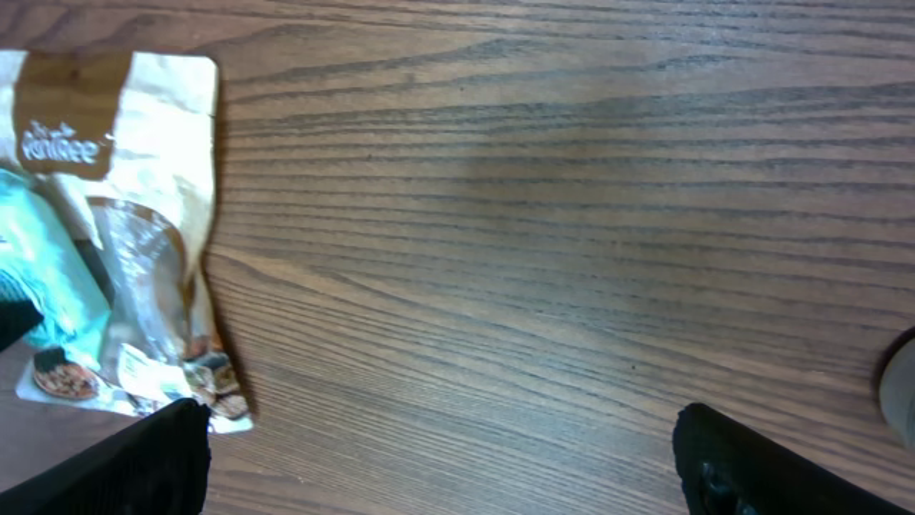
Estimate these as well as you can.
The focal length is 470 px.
Query: How far forward along the gripper's axis does the packet at x=106, y=115 sit relative to the gripper's fingertips? Answer in cm.
Result: about 16 centimetres
Query: Please give the horizontal and the vertical move that line up the jaws with the packet at x=106, y=115. Answer in cm.
Result: 17 centimetres to the left, 4 centimetres up
